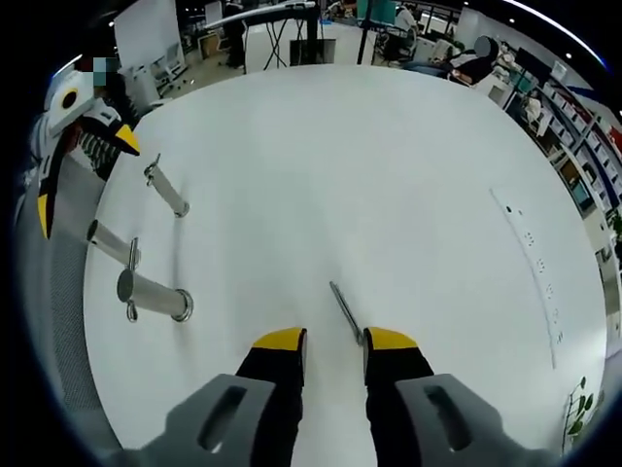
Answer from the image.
Who's closer to the camera, the spot at pixel column 365, row 148 or the spot at pixel column 303, row 193?
The spot at pixel column 303, row 193
Roughly how far is the spot at pixel column 486, row 162 from the spot at pixel column 413, row 189 in the actual scene? (in cm)
18.7 cm
Work out how far the spot at pixel column 486, row 162 is from the camera's viewpoint. (in cm)
23.7 cm
Measure the straight-line distance from the spot at pixel column 332, row 347 to the spot at pixel column 374, row 106. (in cm)
32.2 cm
the spot at pixel column 216, row 110 vs the spot at pixel column 332, row 347, which is further away
The spot at pixel column 216, row 110
Tell me whether the spot at pixel column 374, row 106 is closer to the camera than the spot at pixel column 413, row 189.
No
